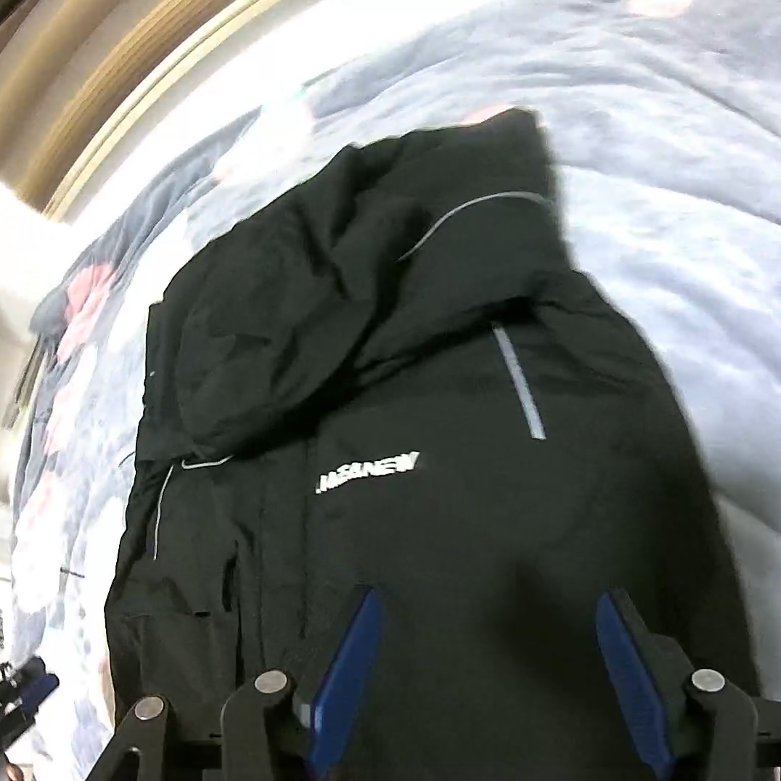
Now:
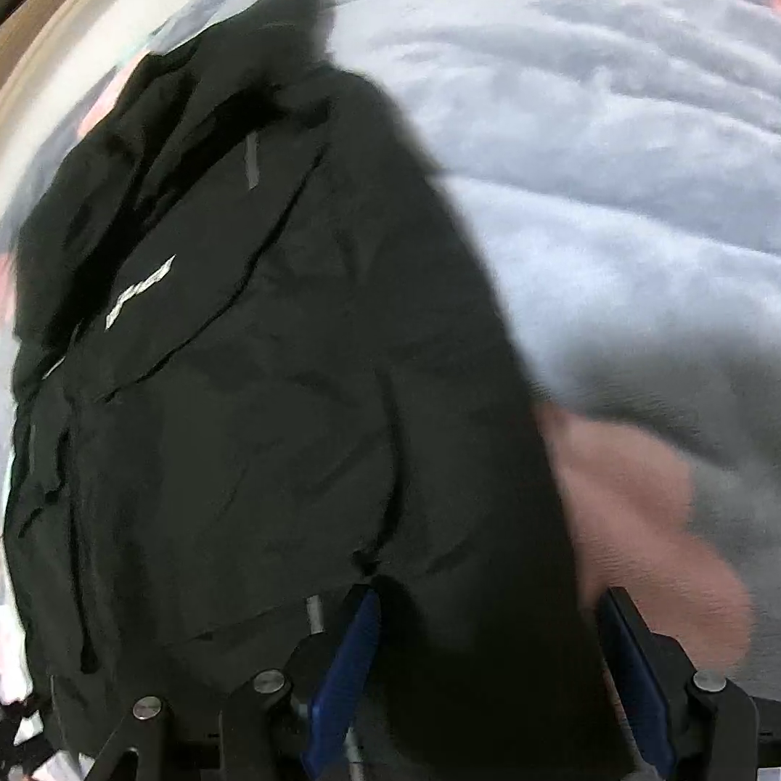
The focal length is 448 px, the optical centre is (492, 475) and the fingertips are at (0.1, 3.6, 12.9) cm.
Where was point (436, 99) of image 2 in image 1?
[712, 398]
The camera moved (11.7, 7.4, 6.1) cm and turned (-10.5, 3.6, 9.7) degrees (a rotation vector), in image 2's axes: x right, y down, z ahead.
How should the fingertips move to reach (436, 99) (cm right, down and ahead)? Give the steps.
Same point in image 1: (712, 398)
Lens distortion: too large to triangulate
Depth by eye ≈ 14.5 cm
Right of the camera ≈ -2.5 cm
Down from the camera ≈ -16.7 cm
Offset = (right, down, depth) - fingertips = (-2.5, -16.7, 14.5) - (0.1, 3.6, 12.9) = (-2.6, -20.3, 1.6) cm
Would the fingertips close on that exact spot? no
